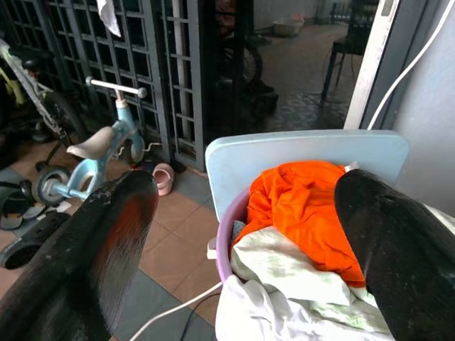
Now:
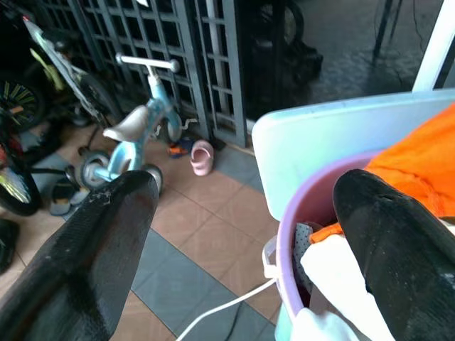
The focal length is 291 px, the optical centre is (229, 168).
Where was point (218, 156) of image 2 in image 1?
[178, 178]
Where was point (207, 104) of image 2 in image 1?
[171, 129]
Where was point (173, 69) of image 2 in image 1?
[140, 95]
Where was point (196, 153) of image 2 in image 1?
[157, 174]
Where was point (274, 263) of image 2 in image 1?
[215, 248]
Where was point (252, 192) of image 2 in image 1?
[208, 212]
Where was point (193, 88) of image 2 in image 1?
[157, 114]
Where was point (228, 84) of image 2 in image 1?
[191, 113]
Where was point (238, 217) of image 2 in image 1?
[193, 235]
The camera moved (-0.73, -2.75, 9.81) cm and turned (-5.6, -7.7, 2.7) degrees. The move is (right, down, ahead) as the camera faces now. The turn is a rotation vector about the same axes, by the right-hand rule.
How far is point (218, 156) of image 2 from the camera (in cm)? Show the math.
Same point in image 1: (178, 178)
Lens distortion: small
With the camera's turn undone = (178, 178) rotated by (5.6, 7.7, -2.7) degrees = (217, 151)
Parallax in y = 151 - 156 = -5 px, too small to triangulate
Estimated depth: about 129.9 cm
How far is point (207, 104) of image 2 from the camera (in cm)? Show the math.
Same point in image 1: (171, 129)
Lens distortion: small
With the camera's turn undone = (171, 129) rotated by (5.6, 7.7, -2.7) degrees = (208, 102)
Parallax in y = 102 - 104 = -2 px, too small to triangulate
Estimated depth: about 128.6 cm
